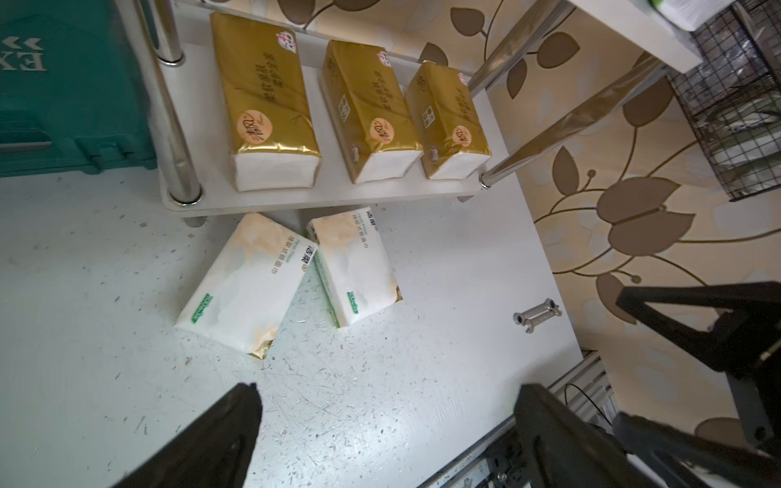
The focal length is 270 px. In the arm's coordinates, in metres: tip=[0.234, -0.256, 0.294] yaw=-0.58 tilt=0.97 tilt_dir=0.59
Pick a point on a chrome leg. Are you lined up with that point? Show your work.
Chrome leg: pixel (173, 127)
Going straight down, the gripper lands at: (272, 374)
Error right in the image ≈ -0.109 m
Error up in the image ≈ 0.147 m
Image right, in the arm's axes = (cos(yaw), sin(yaw)) = (cos(-0.58), sin(-0.58)) = (0.836, -0.548)
Image up, in the arm's axes = (-sin(yaw), cos(yaw)) = (0.548, 0.836)
Move = error right × image right + error up × image up = -0.109 × (0.836, -0.548) + 0.147 × (0.548, 0.836) = (-0.011, 0.183) m
Goal = tip + move = (0.234, -0.256) + (-0.011, 0.183) = (0.223, -0.073) m
Length of the move = √((-0.011)² + 0.183²) = 0.183 m
Lined up (within 0.02 m)? 0.183 ≥ 0.02, so no
